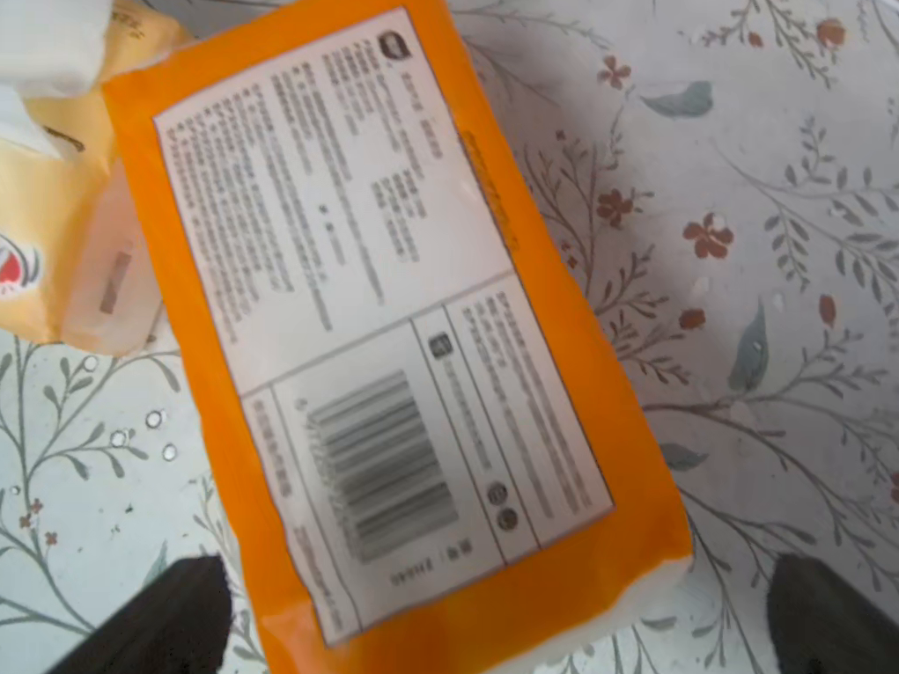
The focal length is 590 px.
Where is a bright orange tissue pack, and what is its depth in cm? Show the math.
Location: (448, 487)
Endpoints: (203, 427), (566, 271)
Apparent size = √((566 − 203)² + (427 − 271)²) = 395 px
Real size ≈ 8.9 cm
Depth = focal length × real size / apparent size = 590 × 8.9 / 395 = 13.3 cm
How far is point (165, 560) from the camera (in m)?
0.194
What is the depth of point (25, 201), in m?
0.155
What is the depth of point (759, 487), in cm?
20.2
